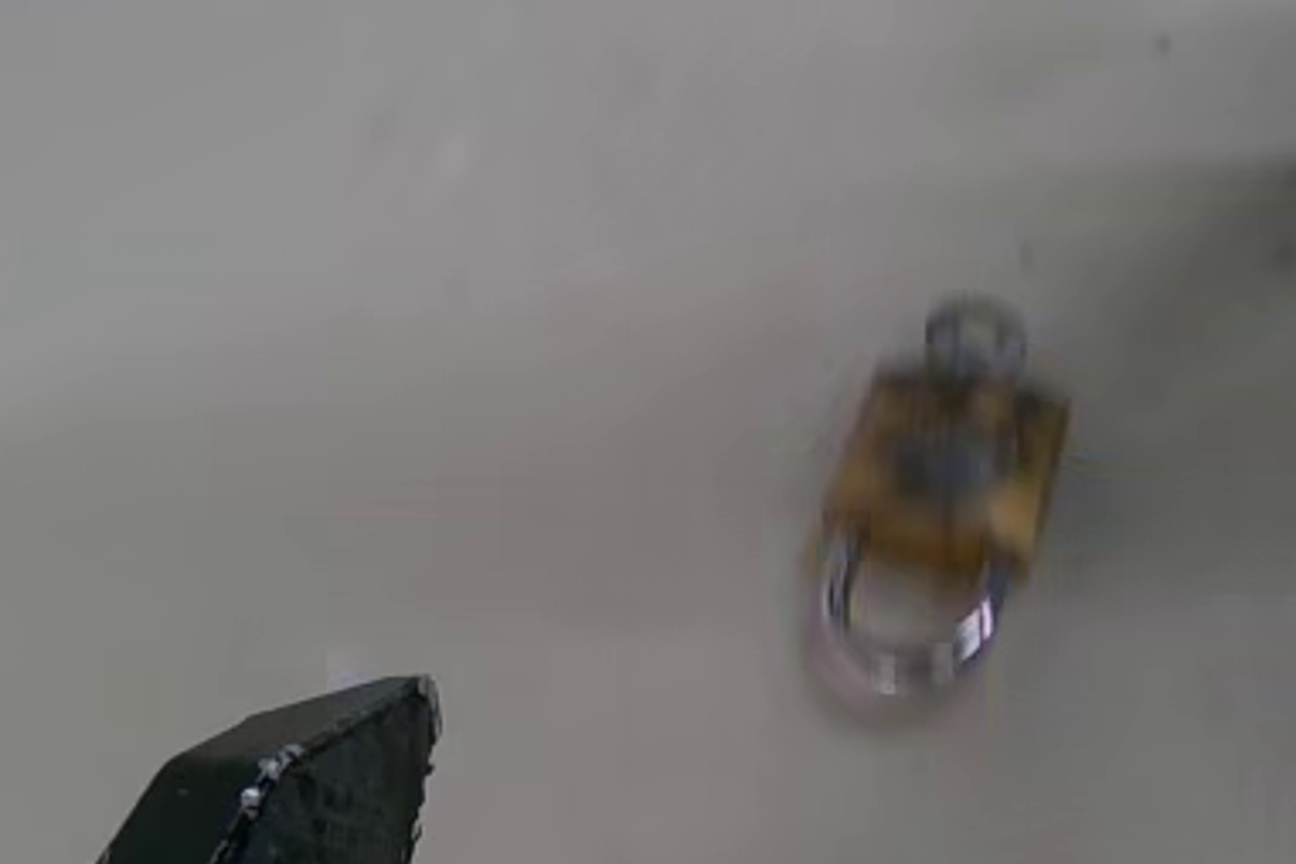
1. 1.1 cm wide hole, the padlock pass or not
no
